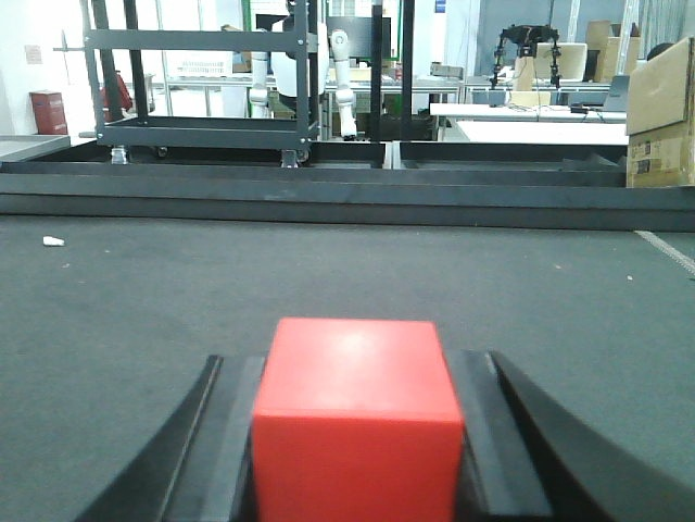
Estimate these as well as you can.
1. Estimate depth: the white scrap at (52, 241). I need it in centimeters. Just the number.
87.3
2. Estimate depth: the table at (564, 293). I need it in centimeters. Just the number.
71.9
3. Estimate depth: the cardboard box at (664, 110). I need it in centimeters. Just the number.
95.8
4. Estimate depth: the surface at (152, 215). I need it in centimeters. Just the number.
99.9
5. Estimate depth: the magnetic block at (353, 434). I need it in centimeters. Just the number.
8.4
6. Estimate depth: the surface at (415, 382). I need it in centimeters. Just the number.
9.1
